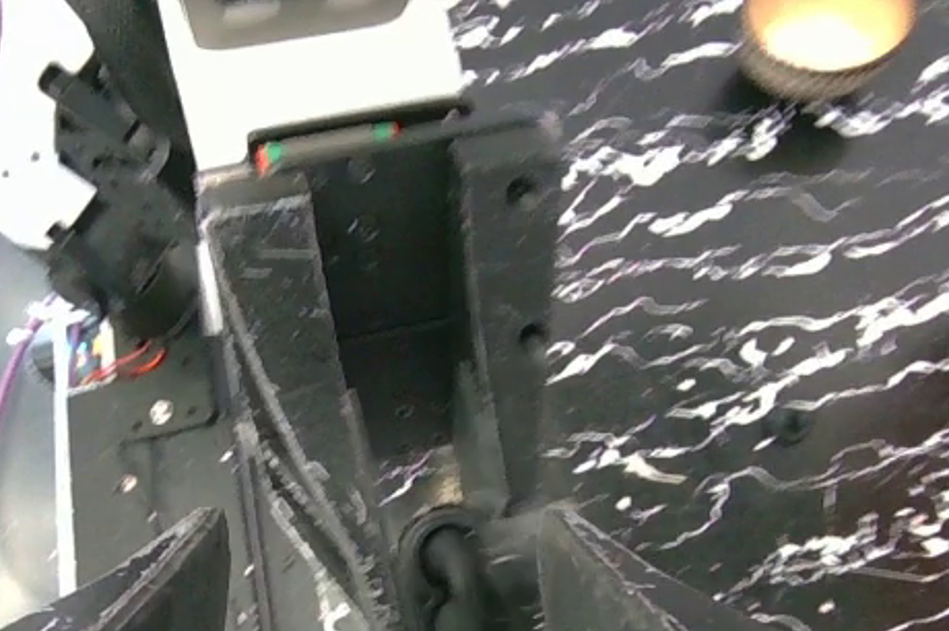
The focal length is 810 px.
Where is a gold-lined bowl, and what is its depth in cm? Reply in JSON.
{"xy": [826, 15], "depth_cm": 55.9}
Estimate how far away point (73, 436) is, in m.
0.574
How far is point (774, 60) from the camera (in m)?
0.536
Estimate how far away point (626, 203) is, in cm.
57.7
